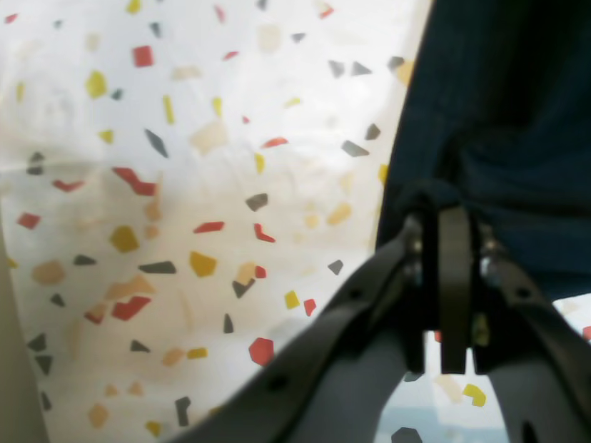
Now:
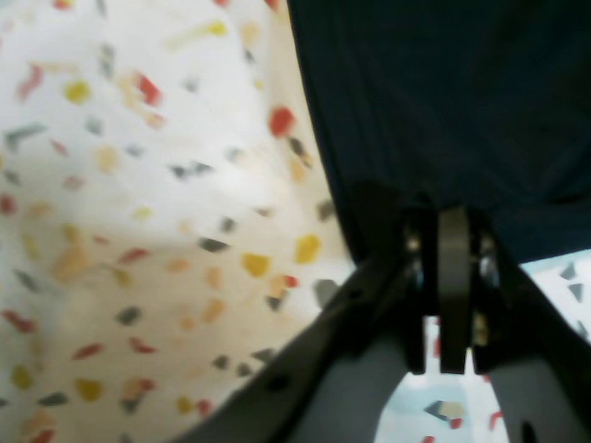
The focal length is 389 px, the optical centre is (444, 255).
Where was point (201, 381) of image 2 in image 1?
[310, 277]
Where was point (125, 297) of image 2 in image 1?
[254, 178]
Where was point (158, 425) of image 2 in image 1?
[258, 311]
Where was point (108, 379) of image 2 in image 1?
[218, 255]
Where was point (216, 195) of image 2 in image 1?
[367, 98]
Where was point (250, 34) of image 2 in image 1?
out of view
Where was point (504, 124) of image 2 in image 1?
out of view
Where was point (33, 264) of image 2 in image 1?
[167, 125]
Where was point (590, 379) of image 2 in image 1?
on the gripper
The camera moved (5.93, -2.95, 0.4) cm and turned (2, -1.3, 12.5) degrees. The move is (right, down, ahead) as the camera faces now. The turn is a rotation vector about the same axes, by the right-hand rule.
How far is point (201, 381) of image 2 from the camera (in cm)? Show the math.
In image 1: (310, 277)
Lens distortion: small
Without the rotation = (310, 277) rotated by (-2, 1.3, -12.5) degrees = (329, 318)
Parallax in x = 329 − 201 = 128 px
Pixels from centre = 329 − 444 = -115 px
Depth = (focal length × move right − pixels from centre × move ahead) ÷ parallax = (389 × 5.93 − (-115) × 0.4) ÷ 128 = (2306.77 − (-46)) ÷ 128 = 2352.77 ÷ 128 = 18.4 cm
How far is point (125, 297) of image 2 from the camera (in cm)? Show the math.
In image 1: (254, 178)
Lens distortion: small
Without the rotation = (254, 178) rotated by (-2, 1.3, -12.5) degrees = (255, 234)
Parallax in x = 255 − 125 = 130 px
Pixels from centre = 255 − 444 = -189 px
Depth = (focal length × move right − pixels from centre × move ahead) ÷ parallax = (389 × 5.93 − (-189) × 0.4) ÷ 130 = (2306.77 − (-75.6)) ÷ 130 = 2382.37 ÷ 130 = 18.3 cm
